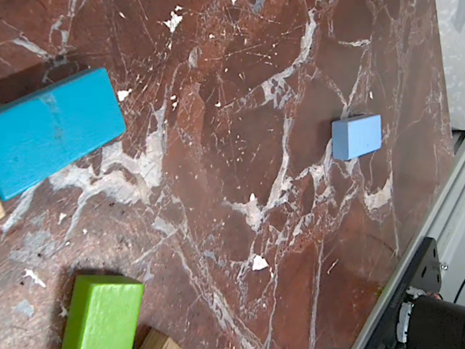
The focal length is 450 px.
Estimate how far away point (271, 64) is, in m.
0.305
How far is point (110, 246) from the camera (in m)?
0.216
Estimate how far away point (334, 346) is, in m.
0.376
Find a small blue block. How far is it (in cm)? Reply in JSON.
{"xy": [32, 136], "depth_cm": 17.3}
